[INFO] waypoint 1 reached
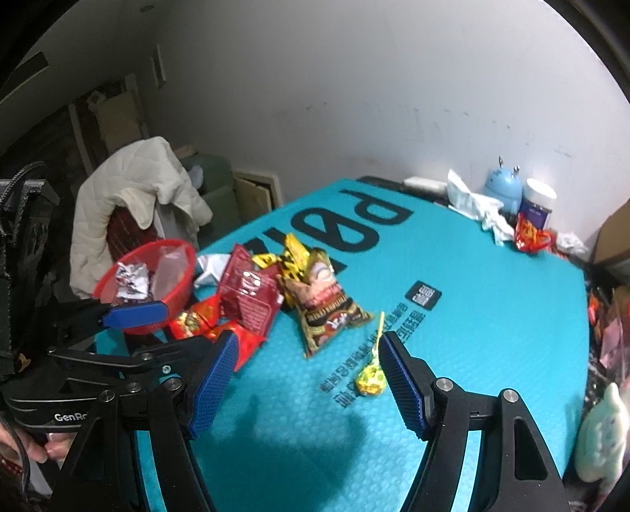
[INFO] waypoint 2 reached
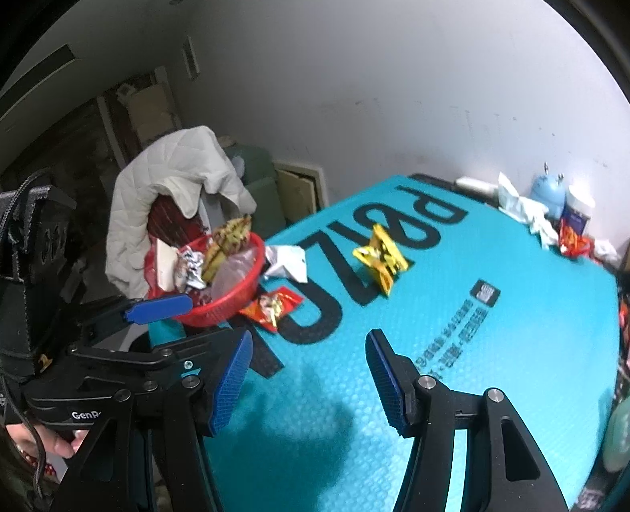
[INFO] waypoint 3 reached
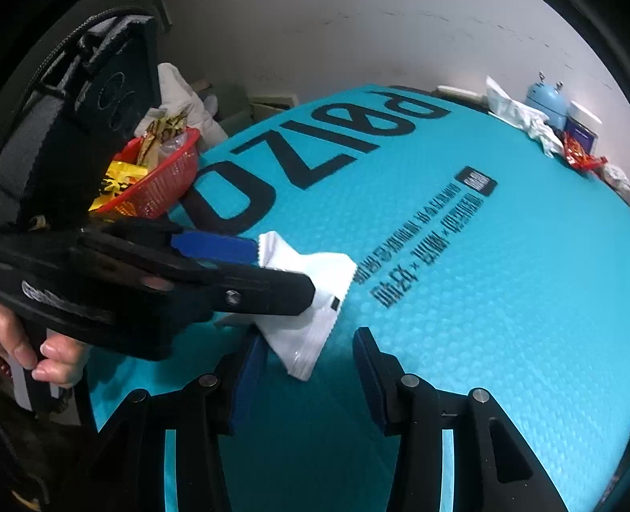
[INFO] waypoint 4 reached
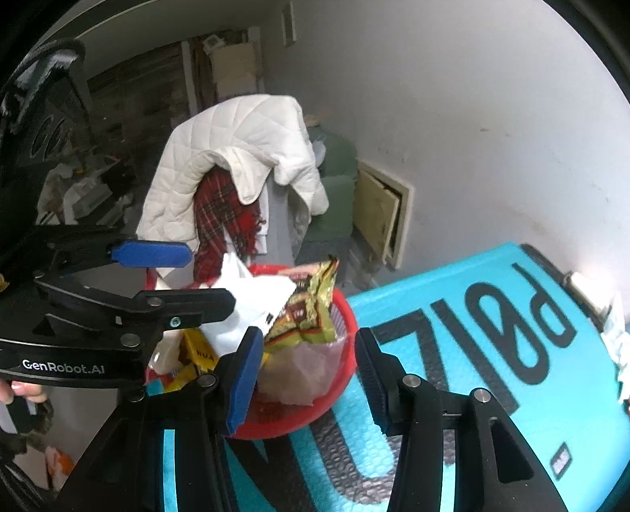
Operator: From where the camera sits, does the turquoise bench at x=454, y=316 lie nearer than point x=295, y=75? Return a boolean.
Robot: true
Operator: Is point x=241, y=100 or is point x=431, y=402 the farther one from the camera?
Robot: point x=241, y=100
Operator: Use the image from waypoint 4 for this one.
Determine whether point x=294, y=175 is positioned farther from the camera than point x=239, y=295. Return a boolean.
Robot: true
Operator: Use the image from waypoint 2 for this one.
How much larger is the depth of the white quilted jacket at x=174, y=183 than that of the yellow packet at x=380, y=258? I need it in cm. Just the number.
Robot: 36.4
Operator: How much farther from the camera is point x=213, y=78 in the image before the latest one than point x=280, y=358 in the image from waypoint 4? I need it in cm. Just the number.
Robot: 96.3
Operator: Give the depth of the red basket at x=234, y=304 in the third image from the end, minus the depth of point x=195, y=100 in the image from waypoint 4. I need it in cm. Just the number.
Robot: -217.3
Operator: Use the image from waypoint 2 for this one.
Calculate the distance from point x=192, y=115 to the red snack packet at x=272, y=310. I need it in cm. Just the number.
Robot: 257.2
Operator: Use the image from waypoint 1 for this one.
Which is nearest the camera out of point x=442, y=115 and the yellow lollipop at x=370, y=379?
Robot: yellow lollipop at x=370, y=379
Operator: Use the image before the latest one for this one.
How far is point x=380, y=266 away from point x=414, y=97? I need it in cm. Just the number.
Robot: 38.4
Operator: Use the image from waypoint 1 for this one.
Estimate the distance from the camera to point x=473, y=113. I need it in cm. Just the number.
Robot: 35.8
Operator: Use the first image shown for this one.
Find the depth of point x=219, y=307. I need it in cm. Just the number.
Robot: 26.2
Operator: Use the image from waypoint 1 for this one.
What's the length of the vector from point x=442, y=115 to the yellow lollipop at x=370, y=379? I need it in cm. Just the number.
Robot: 51.5
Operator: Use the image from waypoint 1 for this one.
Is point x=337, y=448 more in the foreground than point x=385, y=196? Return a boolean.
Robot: true
